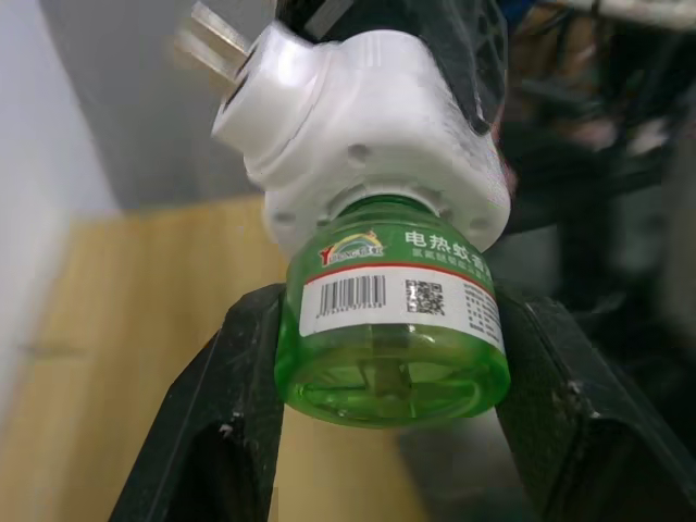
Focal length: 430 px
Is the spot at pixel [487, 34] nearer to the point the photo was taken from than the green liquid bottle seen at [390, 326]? no
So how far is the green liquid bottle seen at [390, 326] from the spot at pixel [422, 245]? about 0.6 inches
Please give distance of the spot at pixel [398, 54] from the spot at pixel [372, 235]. about 1.9 inches
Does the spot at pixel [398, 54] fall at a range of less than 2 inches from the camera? no
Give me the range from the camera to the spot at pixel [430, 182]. about 3.6 inches
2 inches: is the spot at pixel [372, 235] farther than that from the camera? yes
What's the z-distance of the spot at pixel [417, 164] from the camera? about 3.4 inches
